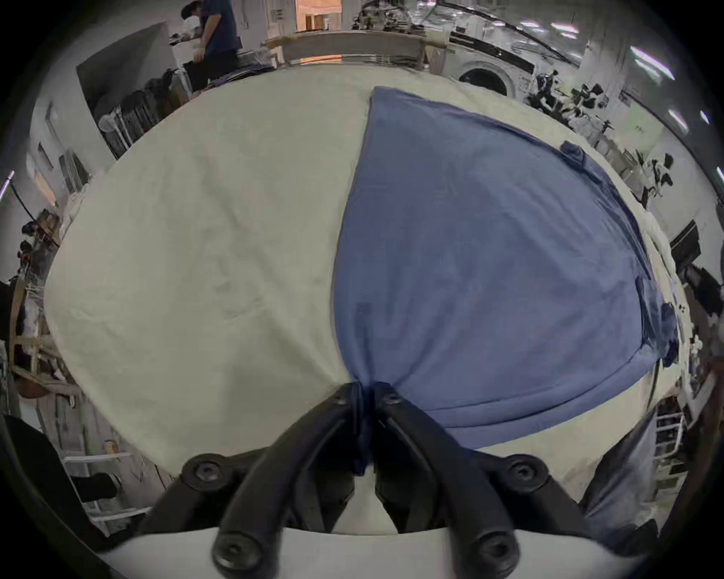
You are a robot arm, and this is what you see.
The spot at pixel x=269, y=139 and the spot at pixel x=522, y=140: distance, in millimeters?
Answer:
416 mm
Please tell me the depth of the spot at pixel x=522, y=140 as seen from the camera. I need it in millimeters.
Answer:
253 mm
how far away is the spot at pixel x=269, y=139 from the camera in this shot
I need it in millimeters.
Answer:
200 mm
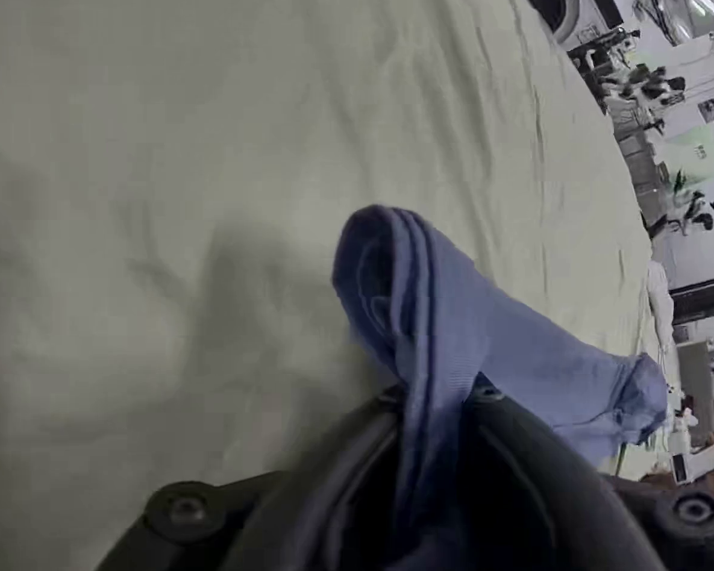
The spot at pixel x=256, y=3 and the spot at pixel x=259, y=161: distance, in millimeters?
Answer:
95 mm
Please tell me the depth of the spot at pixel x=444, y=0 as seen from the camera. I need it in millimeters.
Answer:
259 mm
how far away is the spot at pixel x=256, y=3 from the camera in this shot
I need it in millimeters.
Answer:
141 mm
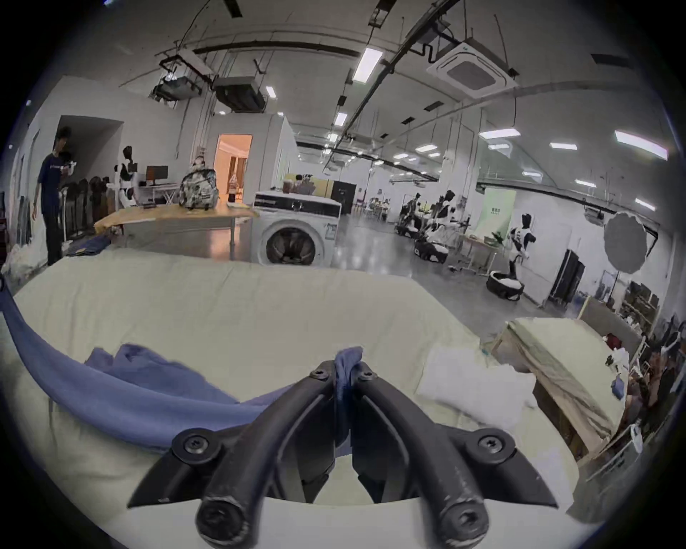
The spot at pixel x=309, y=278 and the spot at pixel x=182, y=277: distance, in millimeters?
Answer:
496 mm
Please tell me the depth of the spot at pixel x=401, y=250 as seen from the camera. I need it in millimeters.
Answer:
4614 mm
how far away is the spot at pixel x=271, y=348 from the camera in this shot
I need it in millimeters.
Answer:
421 mm
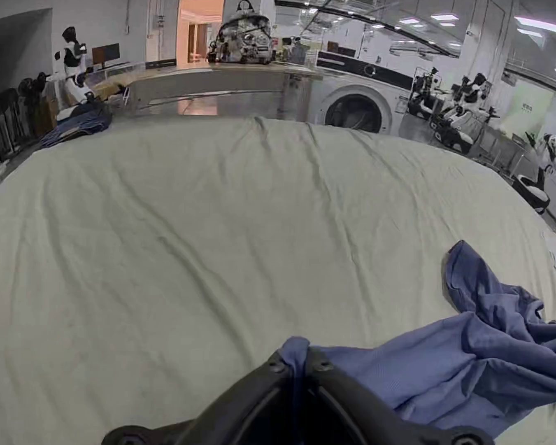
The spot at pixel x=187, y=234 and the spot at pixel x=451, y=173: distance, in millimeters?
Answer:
773 mm
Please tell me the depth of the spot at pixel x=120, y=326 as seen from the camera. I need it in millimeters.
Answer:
191 mm
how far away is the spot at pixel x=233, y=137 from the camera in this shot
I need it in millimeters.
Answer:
579 mm
